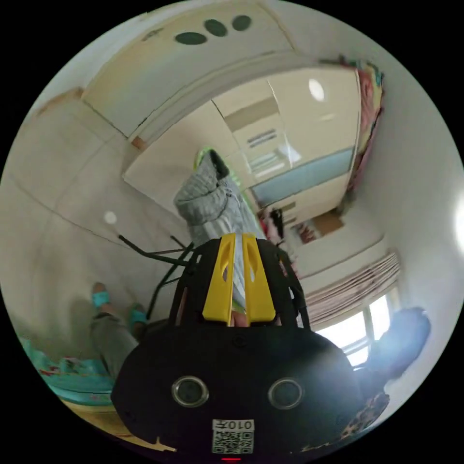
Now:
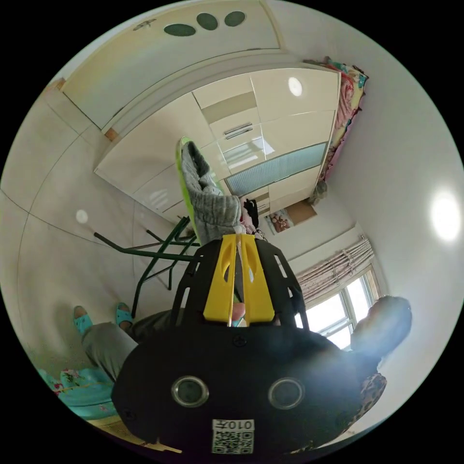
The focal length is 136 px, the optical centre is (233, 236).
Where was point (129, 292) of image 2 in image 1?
[147, 294]
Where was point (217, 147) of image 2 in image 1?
[242, 155]
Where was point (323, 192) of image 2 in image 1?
[352, 201]
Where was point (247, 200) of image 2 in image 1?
[273, 209]
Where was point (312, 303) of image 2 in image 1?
[334, 320]
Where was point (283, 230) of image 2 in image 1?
[309, 242]
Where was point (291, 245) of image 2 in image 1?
[317, 258]
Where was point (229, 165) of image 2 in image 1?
[255, 173]
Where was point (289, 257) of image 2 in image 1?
[314, 270]
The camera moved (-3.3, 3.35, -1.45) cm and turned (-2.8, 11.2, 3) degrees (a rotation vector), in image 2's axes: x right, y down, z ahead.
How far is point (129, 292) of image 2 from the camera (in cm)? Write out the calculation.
Match in image 1: (147, 294)
Lens distortion: too large to triangulate
Depth ≈ 79.6 cm
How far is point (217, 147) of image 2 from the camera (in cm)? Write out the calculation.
Match in image 1: (242, 155)
Lens distortion: too large to triangulate
Depth ≈ 110.8 cm
